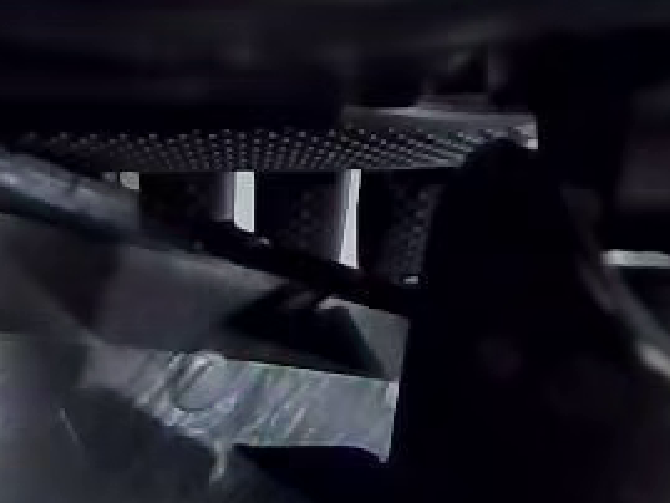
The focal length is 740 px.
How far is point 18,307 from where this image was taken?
0.218 ft

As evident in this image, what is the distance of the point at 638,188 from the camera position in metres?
0.061

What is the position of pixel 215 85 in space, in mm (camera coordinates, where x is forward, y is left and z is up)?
(64, 10, 14)

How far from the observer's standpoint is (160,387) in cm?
7.6

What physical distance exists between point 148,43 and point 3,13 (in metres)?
0.011

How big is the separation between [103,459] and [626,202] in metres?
0.055

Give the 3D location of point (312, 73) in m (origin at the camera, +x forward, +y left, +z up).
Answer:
(0.063, 0.002, 0.015)

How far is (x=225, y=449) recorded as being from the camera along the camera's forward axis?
0.082 meters

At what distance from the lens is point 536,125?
6.8 centimetres

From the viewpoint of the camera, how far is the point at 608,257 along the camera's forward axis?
0.199ft

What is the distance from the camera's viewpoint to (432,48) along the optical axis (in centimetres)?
6.1

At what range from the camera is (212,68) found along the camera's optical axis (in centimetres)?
6.2

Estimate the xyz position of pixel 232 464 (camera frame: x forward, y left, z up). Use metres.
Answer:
(0.083, 0.011, -0.024)

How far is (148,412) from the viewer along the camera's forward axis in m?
0.077

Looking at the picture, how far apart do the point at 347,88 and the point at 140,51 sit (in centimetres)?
1.8
